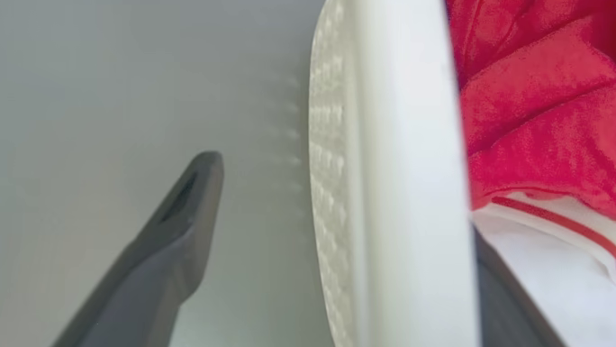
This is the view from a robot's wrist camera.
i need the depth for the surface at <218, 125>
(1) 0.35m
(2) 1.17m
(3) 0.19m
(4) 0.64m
(3)
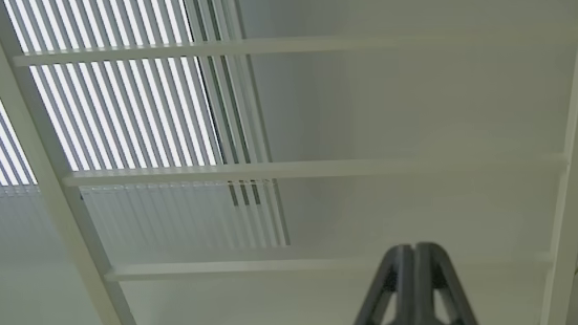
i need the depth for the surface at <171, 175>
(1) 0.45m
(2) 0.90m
(2)
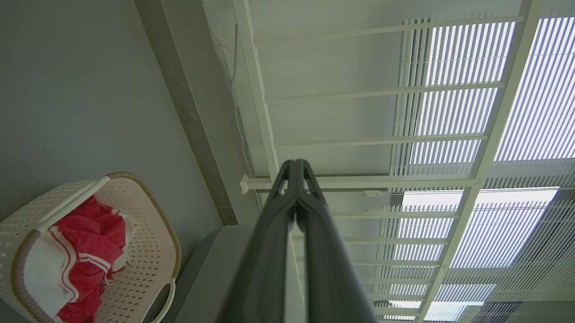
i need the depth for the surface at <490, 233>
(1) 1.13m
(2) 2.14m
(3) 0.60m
(1)
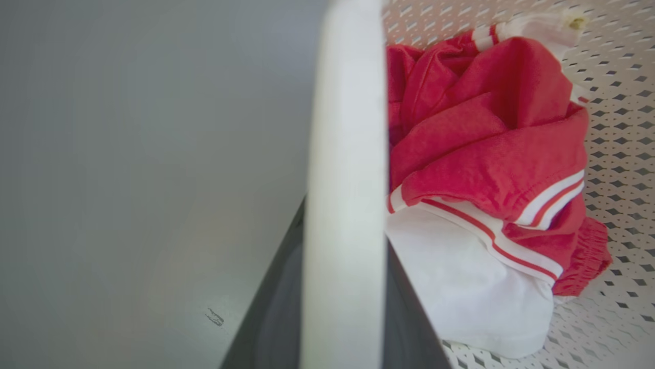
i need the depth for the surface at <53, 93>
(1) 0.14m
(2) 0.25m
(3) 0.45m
(2)
